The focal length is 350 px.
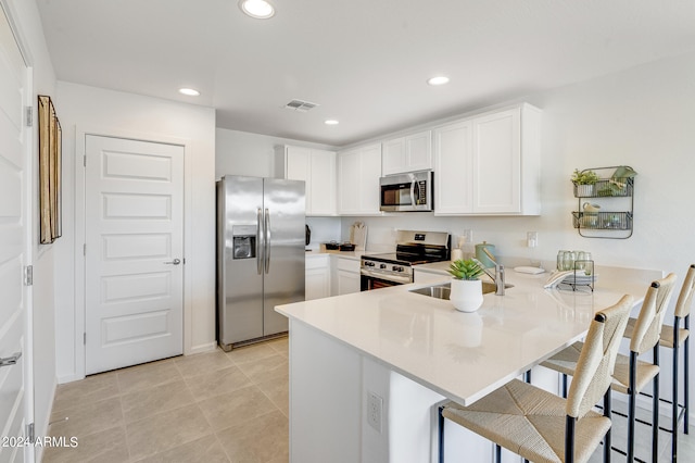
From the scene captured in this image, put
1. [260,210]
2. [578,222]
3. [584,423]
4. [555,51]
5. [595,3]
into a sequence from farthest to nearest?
[260,210] → [578,222] → [555,51] → [595,3] → [584,423]

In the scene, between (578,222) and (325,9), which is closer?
(325,9)

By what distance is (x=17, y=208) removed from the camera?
1.44 metres

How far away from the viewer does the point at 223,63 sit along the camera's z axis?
2465 millimetres

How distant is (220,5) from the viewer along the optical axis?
1807mm

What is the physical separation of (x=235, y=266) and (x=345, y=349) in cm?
242

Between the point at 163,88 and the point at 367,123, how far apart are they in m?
2.05

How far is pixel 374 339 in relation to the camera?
4.45 ft

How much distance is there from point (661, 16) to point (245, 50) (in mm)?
2387

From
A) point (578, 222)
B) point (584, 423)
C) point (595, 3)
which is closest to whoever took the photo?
point (584, 423)

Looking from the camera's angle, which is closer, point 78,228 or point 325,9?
point 325,9

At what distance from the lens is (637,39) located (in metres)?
2.13

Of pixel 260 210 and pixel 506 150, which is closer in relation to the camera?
pixel 506 150

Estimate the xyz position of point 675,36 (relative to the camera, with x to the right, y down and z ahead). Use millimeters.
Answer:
(1965, -1166, 2094)

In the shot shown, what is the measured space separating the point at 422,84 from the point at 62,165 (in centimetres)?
295

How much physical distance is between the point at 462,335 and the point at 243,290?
8.89 feet

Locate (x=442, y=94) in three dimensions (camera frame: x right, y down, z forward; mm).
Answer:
(817, -1182, 3012)

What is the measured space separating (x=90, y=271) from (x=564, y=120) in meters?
4.15

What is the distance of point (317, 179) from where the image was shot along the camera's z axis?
4715 mm

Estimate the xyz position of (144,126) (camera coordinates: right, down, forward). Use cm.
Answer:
(-181, -93, 312)

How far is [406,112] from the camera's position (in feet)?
11.6

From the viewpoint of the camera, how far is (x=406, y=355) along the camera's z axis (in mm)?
1204

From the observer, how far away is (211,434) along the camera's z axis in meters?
2.19
